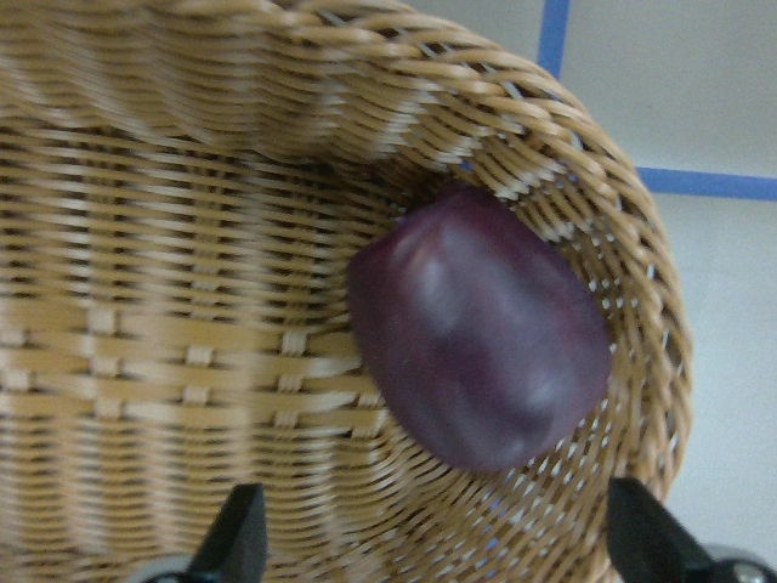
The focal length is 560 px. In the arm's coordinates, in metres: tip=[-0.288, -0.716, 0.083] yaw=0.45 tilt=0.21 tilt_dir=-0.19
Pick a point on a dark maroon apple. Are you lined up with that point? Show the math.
Dark maroon apple: pixel (481, 334)
Where the gripper would land: (416, 459)
Gap right in the picture ≈ 0.015 m
Gap up in the picture ≈ 0.046 m
Picture right, in the arm's axes = (cos(yaw), sin(yaw)) = (cos(0.45), sin(0.45)) = (0.900, 0.435)
Picture up, in the arm's axes = (-sin(yaw), cos(yaw)) = (-0.435, 0.900)
Move = gap right × picture right + gap up × picture up = 0.015 × (0.900, 0.435) + 0.046 × (-0.435, 0.900) = (-0.007, 0.048) m
Target = tip + move = (-0.288, -0.716) + (-0.007, 0.048) = (-0.295, -0.668) m
Distance to move = √((-0.007)² + 0.048²) = 0.049 m
Lined up (within 0.02 m)? 0.049 ≥ 0.02, so no
